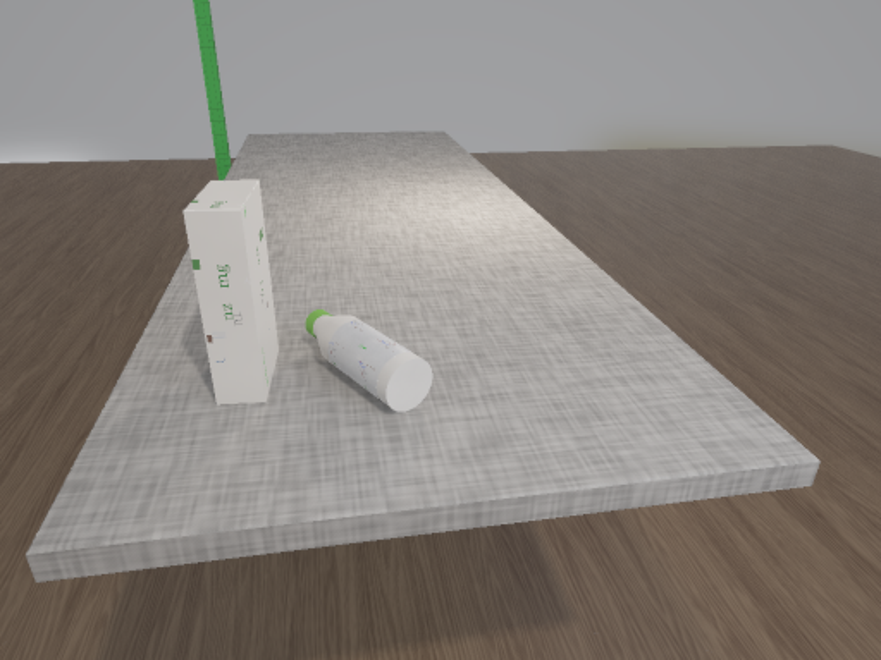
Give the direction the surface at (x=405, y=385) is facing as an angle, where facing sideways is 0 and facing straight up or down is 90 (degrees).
0
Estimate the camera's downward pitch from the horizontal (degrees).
27
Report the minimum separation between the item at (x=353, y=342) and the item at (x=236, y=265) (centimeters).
3.0
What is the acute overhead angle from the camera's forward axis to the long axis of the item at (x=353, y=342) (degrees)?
40
